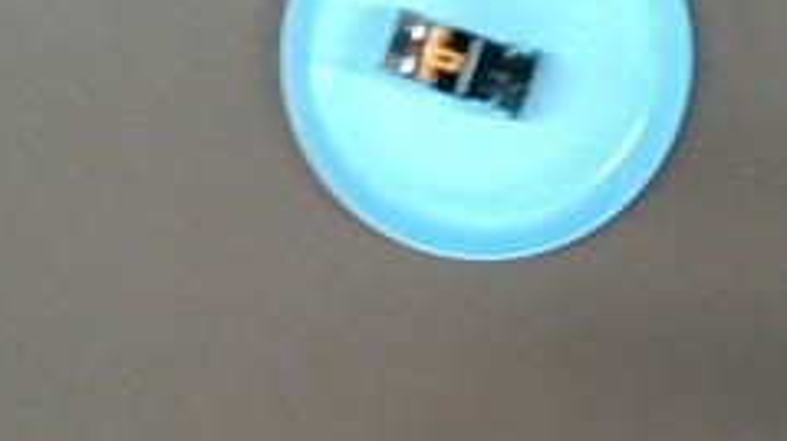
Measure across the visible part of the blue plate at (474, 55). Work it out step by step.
True size ≈ 18.8 cm
Endpoints: (281, 55), (693, 55)
Apparent size = 693 − 281 = 412 px
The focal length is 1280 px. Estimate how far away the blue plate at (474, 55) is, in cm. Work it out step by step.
Distance from the camera = focal length × true size / apparent size = 1280 × 18.8 / 412 = 58.4 cm
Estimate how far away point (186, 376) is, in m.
0.63
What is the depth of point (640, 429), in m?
0.63
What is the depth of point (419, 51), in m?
0.56
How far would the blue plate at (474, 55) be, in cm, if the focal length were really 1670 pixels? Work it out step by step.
Distance from the camera = focal length × true size / apparent size = 1670 × 18.8 / 412 = 76.2 cm
